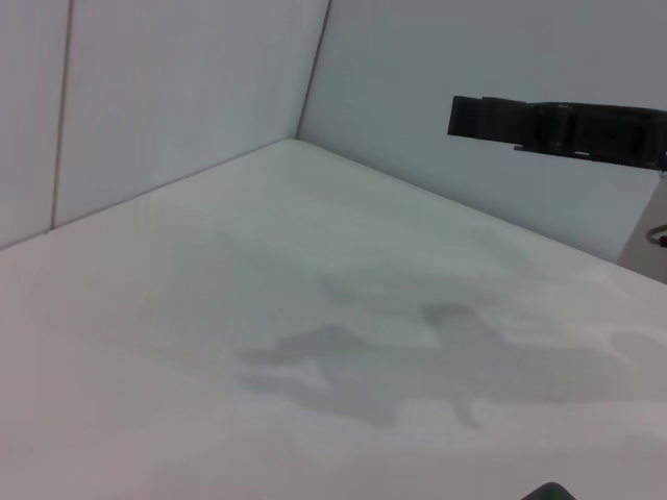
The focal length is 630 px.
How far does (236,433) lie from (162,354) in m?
0.068

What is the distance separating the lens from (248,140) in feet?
2.188

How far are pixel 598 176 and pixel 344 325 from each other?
1.232 ft

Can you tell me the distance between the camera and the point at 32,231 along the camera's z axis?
0.418 m

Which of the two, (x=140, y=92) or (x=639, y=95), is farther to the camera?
(x=639, y=95)

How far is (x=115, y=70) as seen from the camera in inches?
16.82

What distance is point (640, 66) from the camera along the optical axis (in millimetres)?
605

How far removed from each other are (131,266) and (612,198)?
1.606 ft

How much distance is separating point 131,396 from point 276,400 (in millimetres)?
75

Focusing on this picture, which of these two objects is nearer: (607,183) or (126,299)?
(126,299)

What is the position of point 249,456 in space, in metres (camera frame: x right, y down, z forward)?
(-0.037, 0.098, 0.305)

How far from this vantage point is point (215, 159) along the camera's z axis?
24.25 inches

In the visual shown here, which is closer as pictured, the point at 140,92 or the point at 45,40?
the point at 45,40

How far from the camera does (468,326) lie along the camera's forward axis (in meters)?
0.474

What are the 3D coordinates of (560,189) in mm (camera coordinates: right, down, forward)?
(246, -67, 674)

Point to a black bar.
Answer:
[552,125]

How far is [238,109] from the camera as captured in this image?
616mm

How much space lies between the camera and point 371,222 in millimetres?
599
